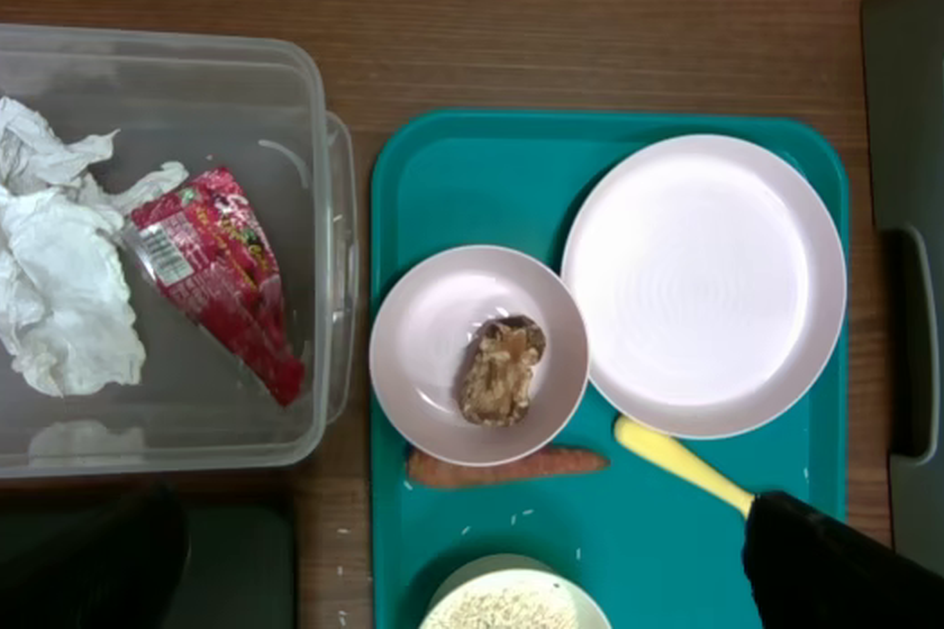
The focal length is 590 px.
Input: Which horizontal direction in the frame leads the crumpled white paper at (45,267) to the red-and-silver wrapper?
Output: right
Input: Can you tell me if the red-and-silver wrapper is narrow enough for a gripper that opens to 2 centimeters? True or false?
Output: false
